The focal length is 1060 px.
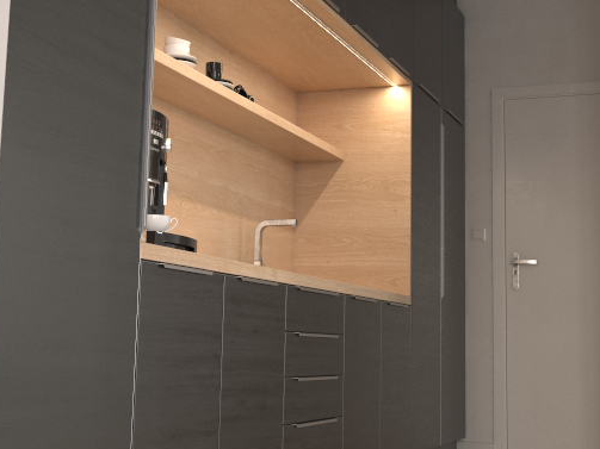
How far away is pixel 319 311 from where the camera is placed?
12.7ft

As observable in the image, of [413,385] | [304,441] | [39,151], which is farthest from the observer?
[413,385]

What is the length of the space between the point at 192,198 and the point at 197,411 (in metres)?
1.46

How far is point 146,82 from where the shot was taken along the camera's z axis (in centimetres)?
268

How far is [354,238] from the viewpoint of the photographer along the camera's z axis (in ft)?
17.0

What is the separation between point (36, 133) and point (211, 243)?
220cm

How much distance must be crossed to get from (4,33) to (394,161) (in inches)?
127

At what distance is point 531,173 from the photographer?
6.15 metres

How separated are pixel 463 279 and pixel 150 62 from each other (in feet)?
12.4

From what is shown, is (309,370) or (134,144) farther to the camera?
(309,370)

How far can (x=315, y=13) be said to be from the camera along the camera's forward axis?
407 centimetres

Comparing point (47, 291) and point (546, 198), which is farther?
point (546, 198)

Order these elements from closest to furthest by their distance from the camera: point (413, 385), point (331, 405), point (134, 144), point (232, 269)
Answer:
point (134, 144)
point (232, 269)
point (331, 405)
point (413, 385)

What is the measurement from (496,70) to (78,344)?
442 cm

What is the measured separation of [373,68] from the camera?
16.0 ft

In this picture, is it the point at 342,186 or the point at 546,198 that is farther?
the point at 546,198

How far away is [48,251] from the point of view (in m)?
2.26

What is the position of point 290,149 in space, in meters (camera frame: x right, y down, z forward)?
(-0.05, -0.35, 4.98)

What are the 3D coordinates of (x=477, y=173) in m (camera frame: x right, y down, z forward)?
(1.04, -0.30, 6.26)

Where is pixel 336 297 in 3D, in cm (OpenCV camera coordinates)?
(14, 28, 406)

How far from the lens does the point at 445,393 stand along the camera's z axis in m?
5.68

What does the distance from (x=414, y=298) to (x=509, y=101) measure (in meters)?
1.69

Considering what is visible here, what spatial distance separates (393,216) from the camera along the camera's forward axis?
513cm
